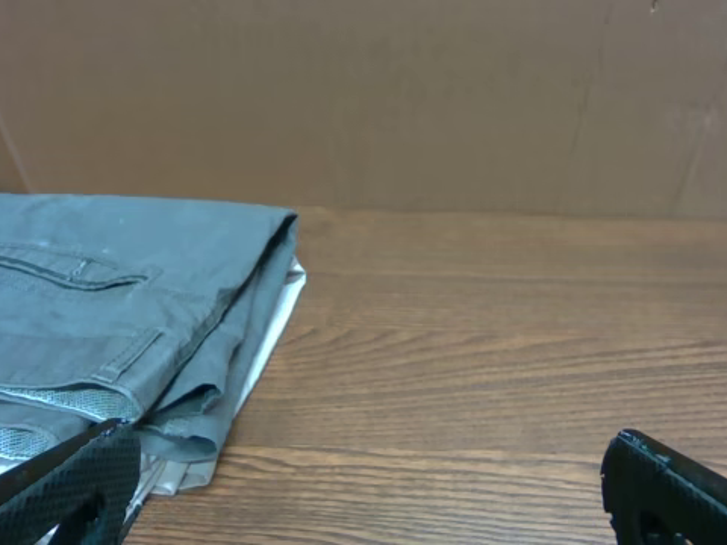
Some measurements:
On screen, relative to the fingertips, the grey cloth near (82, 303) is higher.
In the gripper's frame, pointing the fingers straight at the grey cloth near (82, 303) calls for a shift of 18.3 centimetres to the left and 7.9 centimetres down.
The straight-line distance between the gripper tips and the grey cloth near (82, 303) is 27.8 centimetres.
